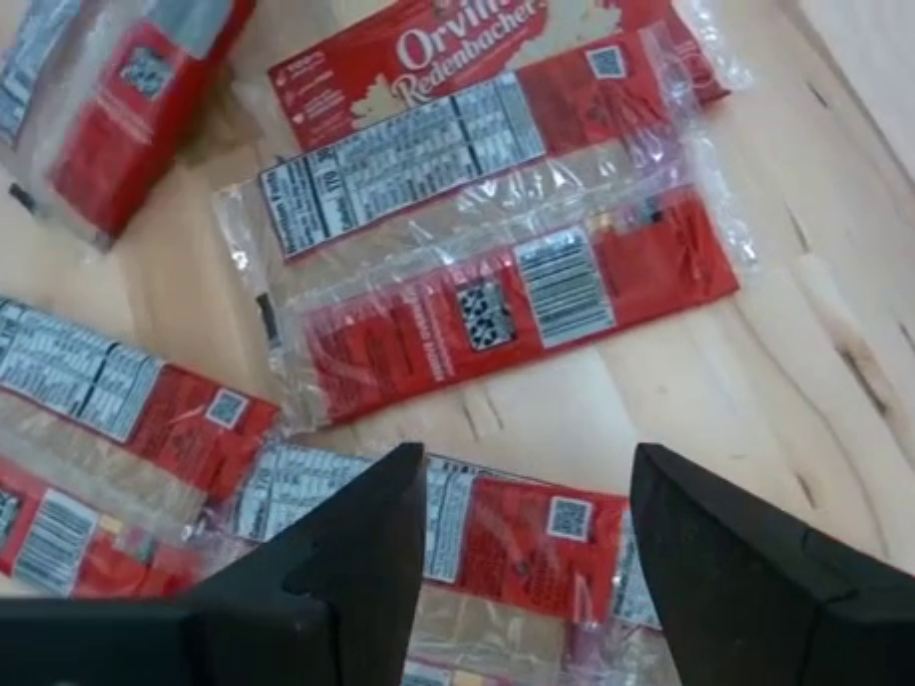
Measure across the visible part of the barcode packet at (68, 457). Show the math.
Physical size ~ 9.9 cm
Opposite edges: (13, 576), (122, 343)
Apparent size = sqrt((122 - 13)**2 + (576 - 343)**2) = 257 px
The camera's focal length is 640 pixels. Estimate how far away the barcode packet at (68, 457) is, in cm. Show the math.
Distance = focal length * physical size / apparent size = 640 * 9.9 / 257 = 24.7 cm
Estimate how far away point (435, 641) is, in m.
0.21
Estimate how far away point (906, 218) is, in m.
0.23
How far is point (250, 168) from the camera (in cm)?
28.4
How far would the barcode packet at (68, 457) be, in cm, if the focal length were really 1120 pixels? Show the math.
Distance = focal length * physical size / apparent size = 1120 * 9.9 / 257 = 43.1 cm
